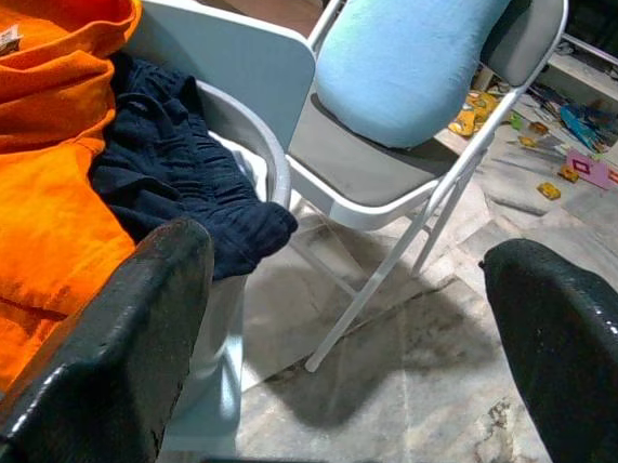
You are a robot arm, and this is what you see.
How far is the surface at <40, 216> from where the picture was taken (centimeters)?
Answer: 22.8 cm
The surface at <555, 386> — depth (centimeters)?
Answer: 7.4 cm
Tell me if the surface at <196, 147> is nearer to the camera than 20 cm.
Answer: no
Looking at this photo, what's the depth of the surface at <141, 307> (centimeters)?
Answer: 6.6 cm
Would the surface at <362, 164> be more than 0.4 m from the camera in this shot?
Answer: yes
